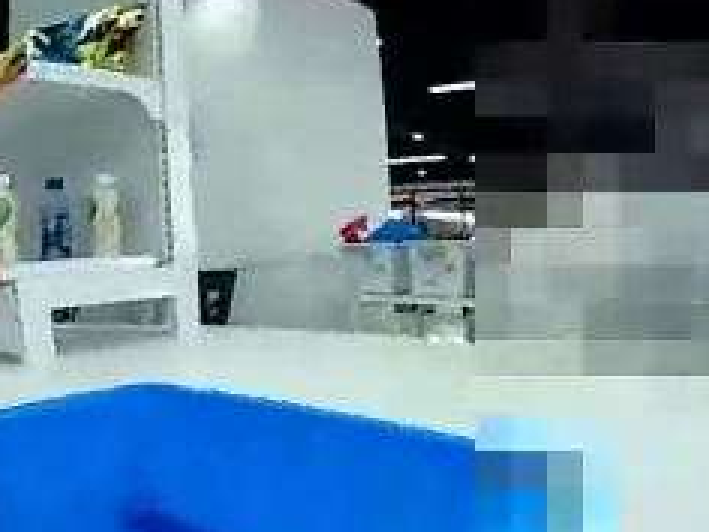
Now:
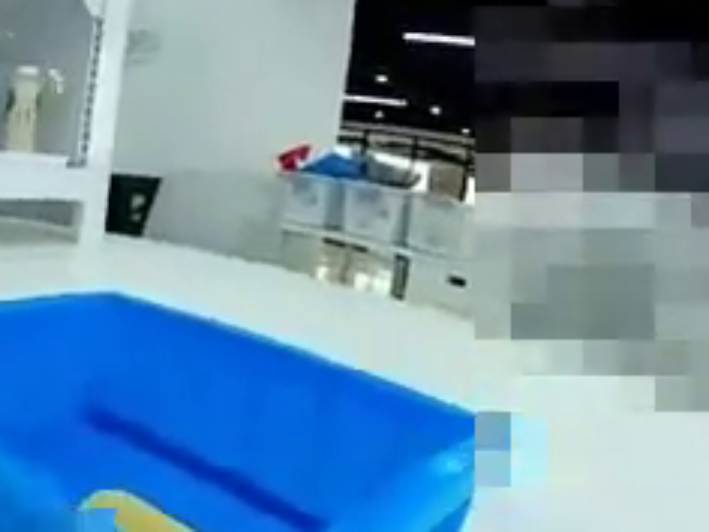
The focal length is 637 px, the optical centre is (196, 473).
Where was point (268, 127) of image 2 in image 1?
[323, 204]
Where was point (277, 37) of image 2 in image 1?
[315, 114]
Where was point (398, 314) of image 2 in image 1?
[489, 356]
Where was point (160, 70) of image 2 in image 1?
[211, 164]
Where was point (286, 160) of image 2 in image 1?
[348, 234]
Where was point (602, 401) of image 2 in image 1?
[687, 396]
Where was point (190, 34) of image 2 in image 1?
[233, 125]
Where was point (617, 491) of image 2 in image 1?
out of view
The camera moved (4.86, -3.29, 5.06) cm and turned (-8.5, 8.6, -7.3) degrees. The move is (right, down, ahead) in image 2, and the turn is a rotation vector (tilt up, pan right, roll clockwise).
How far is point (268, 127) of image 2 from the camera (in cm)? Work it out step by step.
Match in image 1: (323, 204)
Lens distortion: too large to triangulate
Depth ≈ 274.9 cm
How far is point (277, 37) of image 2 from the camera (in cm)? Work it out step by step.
Match in image 1: (315, 114)
Lens distortion: too large to triangulate
Depth ≈ 256.8 cm
